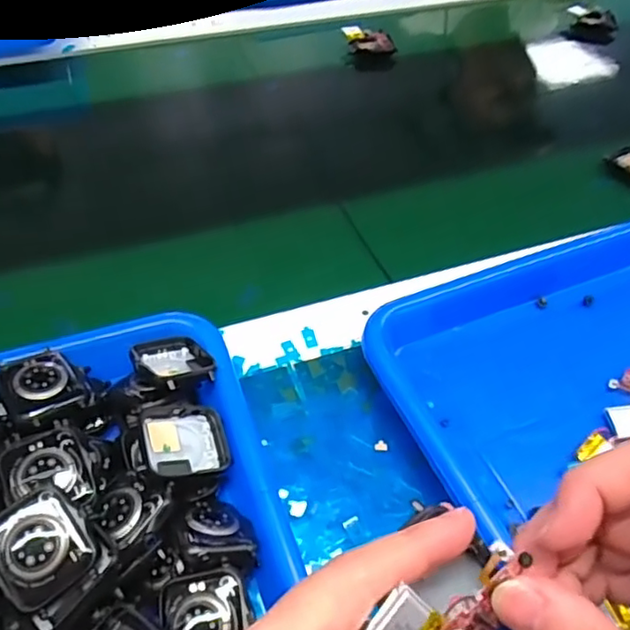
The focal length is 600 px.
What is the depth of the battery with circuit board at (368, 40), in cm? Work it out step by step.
Endpoints: (341, 28), (396, 50)
True size ≈ 6.3 cm
Size in the image = sqrt((396 - 341)^2 + (50 - 28)^2) = 59 px
Depth = focal length * true size / size in the image = 600 * 6.3 / 59 = 64.1 cm
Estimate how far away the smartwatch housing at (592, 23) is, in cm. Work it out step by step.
Endpoints: (569, 25), (618, 25)
True size ≈ 5.8 cm
Size in the image = 618 - 569 = 49 px
Depth = focal length * true size / size in the image = 600 * 5.8 / 49 = 71.0 cm
